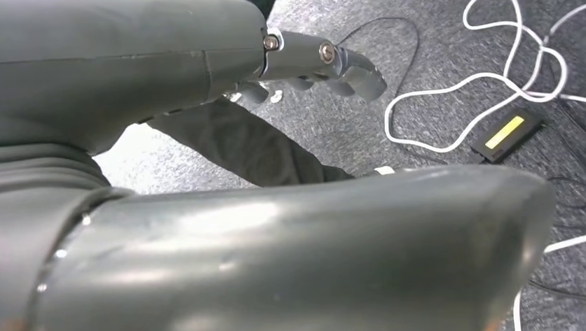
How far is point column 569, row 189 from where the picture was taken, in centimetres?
Estimated at 39 centimetres.

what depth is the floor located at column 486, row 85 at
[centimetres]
I'd estimate 50 centimetres.

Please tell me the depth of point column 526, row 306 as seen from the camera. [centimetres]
About 37 centimetres from the camera.

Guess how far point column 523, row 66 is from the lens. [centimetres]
It's 48 centimetres away.

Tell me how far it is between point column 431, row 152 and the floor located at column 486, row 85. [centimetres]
roughly 14 centimetres

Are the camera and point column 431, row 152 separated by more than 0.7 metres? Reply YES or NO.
NO

